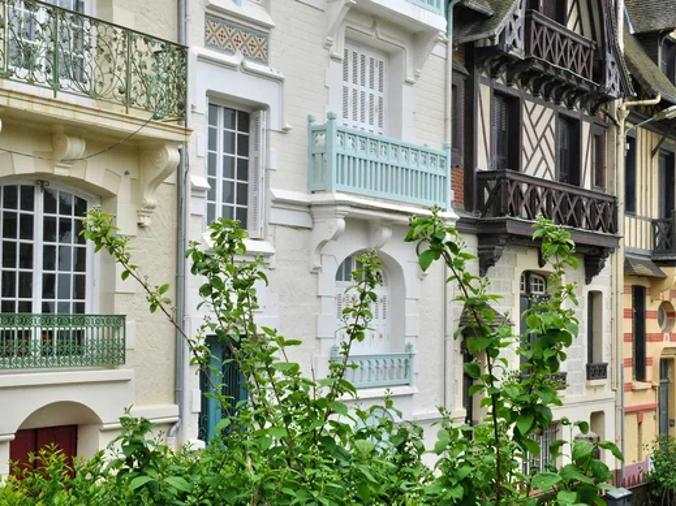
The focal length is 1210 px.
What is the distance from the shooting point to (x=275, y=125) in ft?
49.8

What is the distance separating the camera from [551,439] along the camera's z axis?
859 inches

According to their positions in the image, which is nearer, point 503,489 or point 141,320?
point 503,489

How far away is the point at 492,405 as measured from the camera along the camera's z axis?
6556 millimetres

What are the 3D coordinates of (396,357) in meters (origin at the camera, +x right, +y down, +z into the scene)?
(0.82, 1.47, 17.04)

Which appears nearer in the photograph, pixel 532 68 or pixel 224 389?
pixel 224 389

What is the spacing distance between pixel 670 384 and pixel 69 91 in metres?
18.4

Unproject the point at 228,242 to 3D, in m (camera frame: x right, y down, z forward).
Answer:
(-0.69, -0.07, 7.65)

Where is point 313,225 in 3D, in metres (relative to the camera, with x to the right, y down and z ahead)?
(-0.32, -0.35, 15.71)

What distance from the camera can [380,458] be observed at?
780 centimetres

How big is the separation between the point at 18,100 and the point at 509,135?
1108cm

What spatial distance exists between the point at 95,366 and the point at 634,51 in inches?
664

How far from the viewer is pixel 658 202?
25894 mm

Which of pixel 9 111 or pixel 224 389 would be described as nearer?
pixel 9 111

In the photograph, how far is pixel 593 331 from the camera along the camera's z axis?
23280 millimetres

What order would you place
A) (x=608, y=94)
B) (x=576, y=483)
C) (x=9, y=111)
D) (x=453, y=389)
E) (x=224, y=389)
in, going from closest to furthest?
(x=576, y=483) < (x=9, y=111) < (x=224, y=389) < (x=453, y=389) < (x=608, y=94)

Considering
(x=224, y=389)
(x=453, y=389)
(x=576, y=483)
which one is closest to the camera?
(x=576, y=483)

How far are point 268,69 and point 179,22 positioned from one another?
5.52ft

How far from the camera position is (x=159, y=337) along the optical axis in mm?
13246

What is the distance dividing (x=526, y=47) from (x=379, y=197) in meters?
5.39

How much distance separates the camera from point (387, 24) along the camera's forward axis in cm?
1701

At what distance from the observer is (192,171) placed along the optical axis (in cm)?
1384

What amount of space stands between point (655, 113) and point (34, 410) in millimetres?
17054
